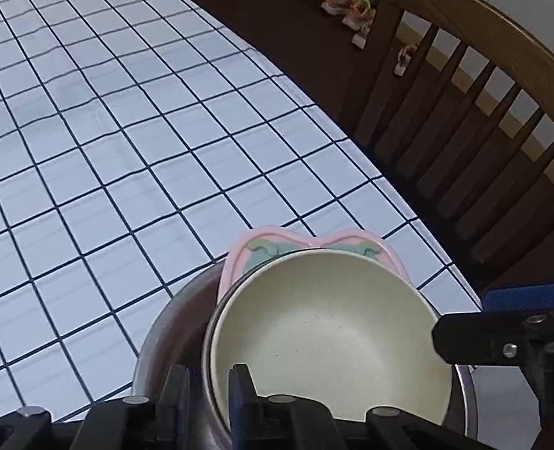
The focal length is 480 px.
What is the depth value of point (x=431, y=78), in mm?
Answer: Maybe 1816 millimeters.
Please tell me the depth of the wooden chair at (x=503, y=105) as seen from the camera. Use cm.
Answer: That's 70.4 centimeters.
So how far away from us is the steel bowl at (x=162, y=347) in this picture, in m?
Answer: It's 0.233 meters away.
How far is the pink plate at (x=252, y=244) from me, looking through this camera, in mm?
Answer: It's 250 millimeters away.
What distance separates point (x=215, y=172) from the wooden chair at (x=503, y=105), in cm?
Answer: ~55.9 centimeters
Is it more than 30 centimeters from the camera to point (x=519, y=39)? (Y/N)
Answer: Y
